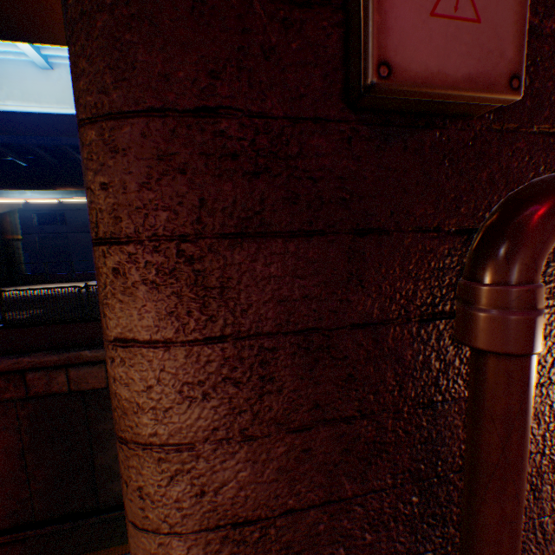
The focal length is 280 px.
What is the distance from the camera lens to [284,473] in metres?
1.17

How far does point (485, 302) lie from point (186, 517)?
4.60 feet

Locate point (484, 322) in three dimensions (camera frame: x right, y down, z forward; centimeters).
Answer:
(71, 15, 95)

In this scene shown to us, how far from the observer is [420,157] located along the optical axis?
1.13 m

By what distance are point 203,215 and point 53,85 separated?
1175 centimetres

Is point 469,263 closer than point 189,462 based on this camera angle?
Yes

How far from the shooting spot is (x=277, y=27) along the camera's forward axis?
37.7 inches

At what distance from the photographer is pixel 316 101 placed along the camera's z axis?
1013 millimetres

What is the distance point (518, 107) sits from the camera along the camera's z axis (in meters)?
1.19

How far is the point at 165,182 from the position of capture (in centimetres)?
95

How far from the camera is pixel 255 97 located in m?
0.97

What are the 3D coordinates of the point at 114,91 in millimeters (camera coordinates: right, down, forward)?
(-540, -614, 916)

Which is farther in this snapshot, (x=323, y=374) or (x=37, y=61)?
(x=37, y=61)

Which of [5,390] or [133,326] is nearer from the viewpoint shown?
[133,326]

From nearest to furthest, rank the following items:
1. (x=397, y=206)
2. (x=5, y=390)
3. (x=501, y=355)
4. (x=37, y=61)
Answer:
1. (x=501, y=355)
2. (x=397, y=206)
3. (x=37, y=61)
4. (x=5, y=390)

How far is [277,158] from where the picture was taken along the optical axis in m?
1.01

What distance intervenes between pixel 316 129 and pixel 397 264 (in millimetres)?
625

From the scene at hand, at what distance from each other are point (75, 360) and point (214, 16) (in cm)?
1102

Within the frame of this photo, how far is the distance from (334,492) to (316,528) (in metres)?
0.18

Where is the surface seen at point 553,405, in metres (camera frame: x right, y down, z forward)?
(1.45, 0.67, 1.45)

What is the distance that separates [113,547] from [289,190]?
13190mm

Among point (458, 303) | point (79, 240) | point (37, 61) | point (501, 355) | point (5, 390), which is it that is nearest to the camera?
point (501, 355)

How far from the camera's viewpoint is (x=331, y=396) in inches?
46.2
